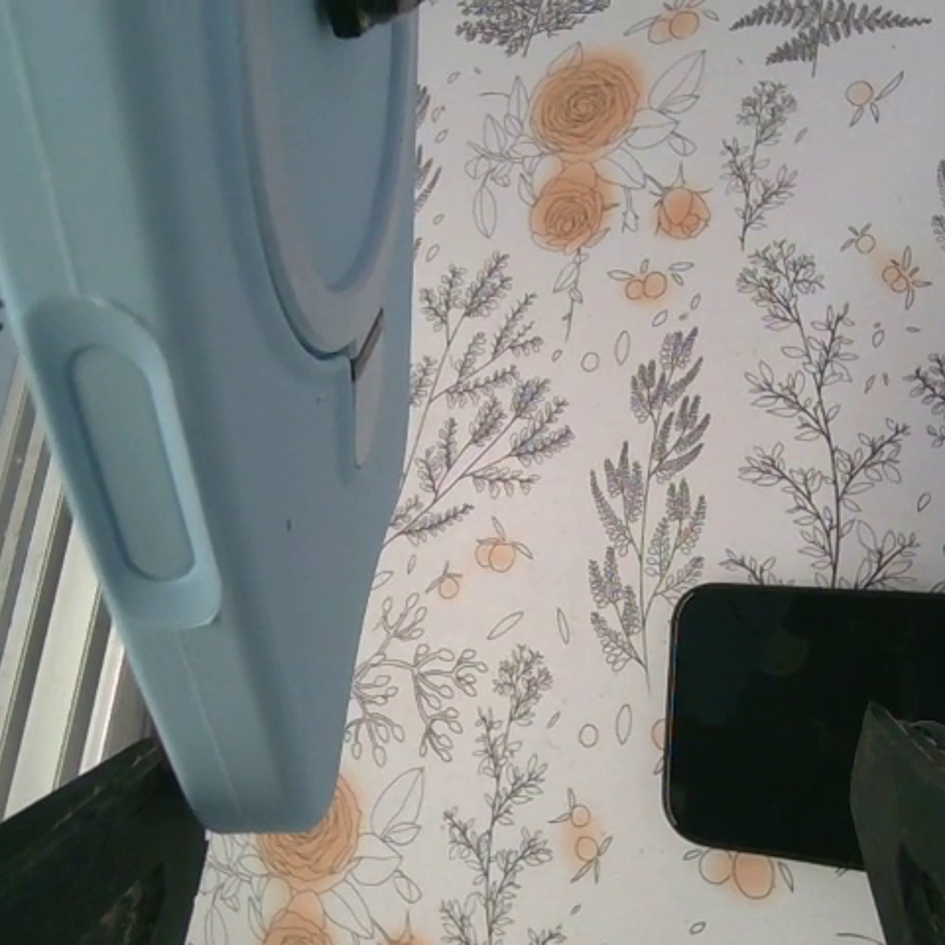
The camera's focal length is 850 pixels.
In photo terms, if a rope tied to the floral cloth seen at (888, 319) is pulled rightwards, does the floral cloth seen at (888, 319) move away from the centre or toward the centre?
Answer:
away from the centre
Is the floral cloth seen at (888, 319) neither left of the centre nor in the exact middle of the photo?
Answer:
yes
